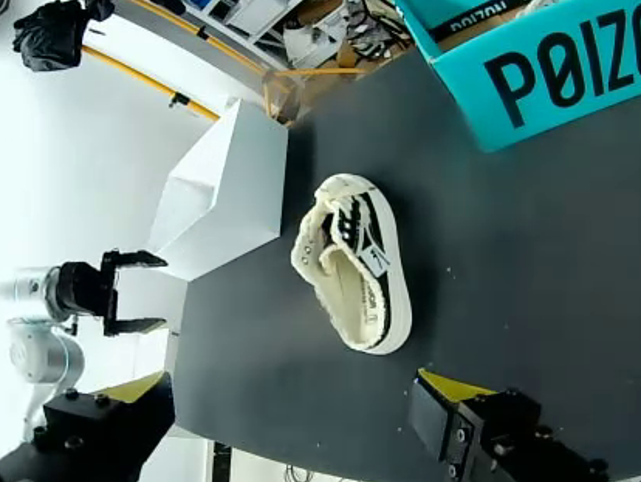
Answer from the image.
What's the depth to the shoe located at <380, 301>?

The camera sees the shoe located at <380, 301> at a depth of 13.2 inches.

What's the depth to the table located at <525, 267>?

The camera sees the table located at <525, 267> at a depth of 11.1 inches.

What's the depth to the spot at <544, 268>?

The camera sees the spot at <544, 268> at a depth of 10.5 inches.

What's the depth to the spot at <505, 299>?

The camera sees the spot at <505, 299> at a depth of 11.3 inches.

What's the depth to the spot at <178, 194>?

The camera sees the spot at <178, 194> at a depth of 33.6 inches.

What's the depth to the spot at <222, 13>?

The camera sees the spot at <222, 13> at a depth of 81.1 inches.

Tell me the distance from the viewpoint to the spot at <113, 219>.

The spot at <113, 219> sits 58.5 inches from the camera.

